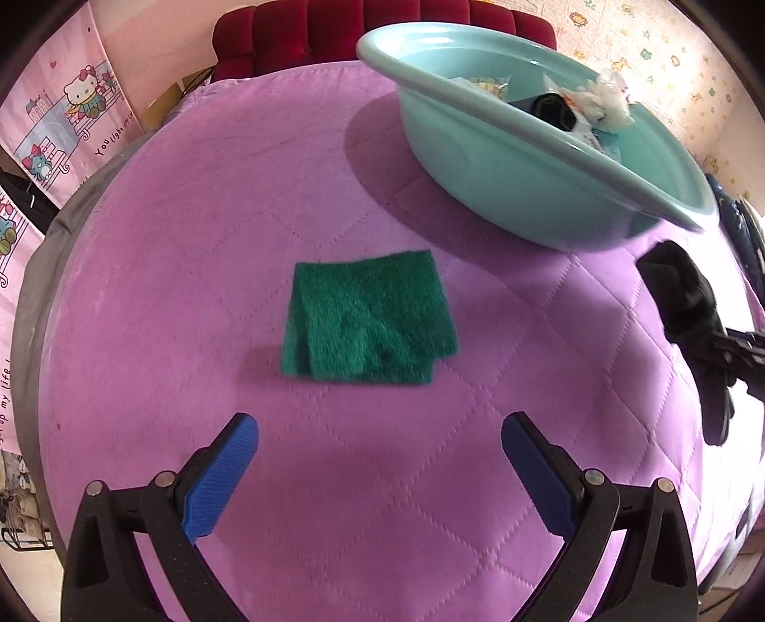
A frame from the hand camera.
Input: Before I do anything, I need to know how wide the folded green scouring cloth is.
A. 7.7cm
B. 16.7cm
Output: A
Input: What depth does the camera see the folded green scouring cloth at?
A. 13.9cm
B. 23.7cm
C. 8.2cm
Output: A
